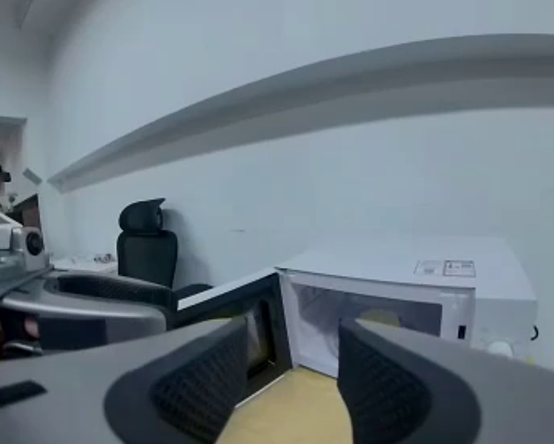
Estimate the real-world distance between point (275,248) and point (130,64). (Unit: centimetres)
121.5 cm
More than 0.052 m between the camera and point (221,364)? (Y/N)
Y
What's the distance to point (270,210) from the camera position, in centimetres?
93.0 cm
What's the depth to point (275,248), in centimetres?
94.2 cm
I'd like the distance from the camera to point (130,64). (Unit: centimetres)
102.6 cm
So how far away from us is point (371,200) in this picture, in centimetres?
74.9 cm
